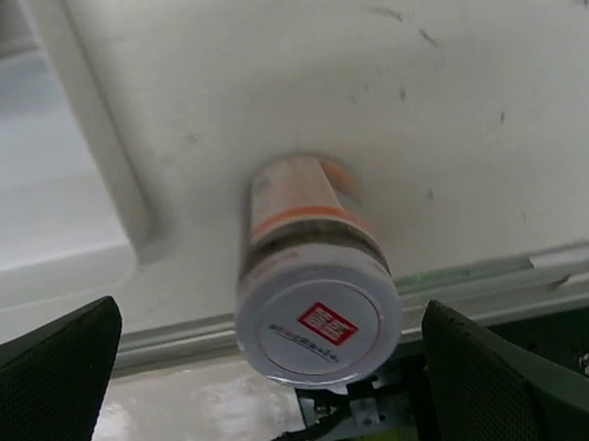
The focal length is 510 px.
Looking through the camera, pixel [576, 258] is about 305 millimeters away.
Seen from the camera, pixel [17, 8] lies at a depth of 208 millimeters.
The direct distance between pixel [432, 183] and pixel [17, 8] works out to 200 millimeters.
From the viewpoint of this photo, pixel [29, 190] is 246 millimeters away.
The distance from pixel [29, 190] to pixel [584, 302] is 319 millimeters.
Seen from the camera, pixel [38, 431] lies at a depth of 100 millimeters.
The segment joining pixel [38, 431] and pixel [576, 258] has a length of 302 millimeters.
